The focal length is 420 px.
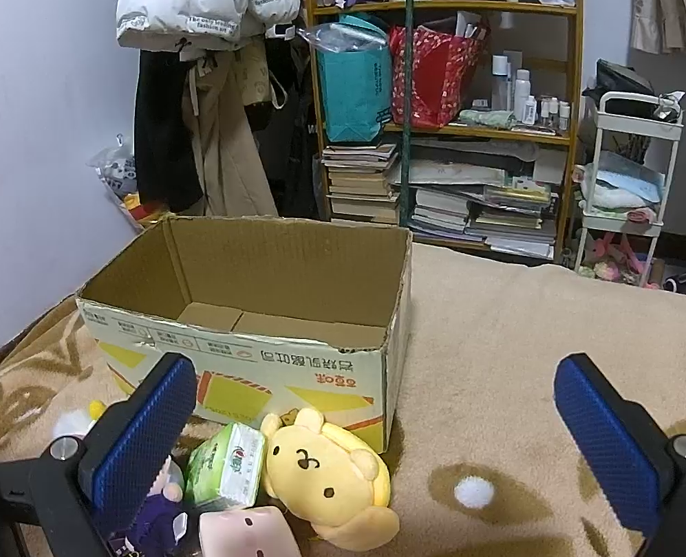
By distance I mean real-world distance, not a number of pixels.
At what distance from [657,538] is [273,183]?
127.9 cm

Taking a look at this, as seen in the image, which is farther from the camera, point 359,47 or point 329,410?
point 359,47

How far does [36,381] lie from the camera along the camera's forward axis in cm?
38.5

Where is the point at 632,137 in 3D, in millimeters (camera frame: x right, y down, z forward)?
(763, -356, 885)

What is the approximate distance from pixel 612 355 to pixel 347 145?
92.3cm

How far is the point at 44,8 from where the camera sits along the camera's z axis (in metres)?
0.800

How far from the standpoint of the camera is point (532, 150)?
100.6 cm

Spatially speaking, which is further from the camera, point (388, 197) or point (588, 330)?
point (388, 197)

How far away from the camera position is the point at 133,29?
67.9cm

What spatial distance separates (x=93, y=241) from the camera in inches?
47.04

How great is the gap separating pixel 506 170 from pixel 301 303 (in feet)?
2.839

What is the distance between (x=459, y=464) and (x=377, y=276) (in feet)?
0.579

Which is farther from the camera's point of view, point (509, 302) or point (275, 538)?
point (509, 302)

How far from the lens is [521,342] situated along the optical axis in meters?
0.380

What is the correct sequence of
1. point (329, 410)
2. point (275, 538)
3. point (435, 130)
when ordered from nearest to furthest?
point (275, 538)
point (329, 410)
point (435, 130)

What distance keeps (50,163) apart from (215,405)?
3.616 feet

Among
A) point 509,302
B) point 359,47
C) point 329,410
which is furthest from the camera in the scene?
point 359,47

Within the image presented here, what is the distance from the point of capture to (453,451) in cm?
29.3

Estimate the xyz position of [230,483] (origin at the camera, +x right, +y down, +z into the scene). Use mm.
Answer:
(-69, 124, 229)

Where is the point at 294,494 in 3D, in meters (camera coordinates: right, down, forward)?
(-0.032, 0.133, 0.236)

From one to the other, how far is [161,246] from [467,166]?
899 mm

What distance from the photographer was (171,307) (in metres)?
0.423

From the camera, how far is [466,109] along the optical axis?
109.6 cm
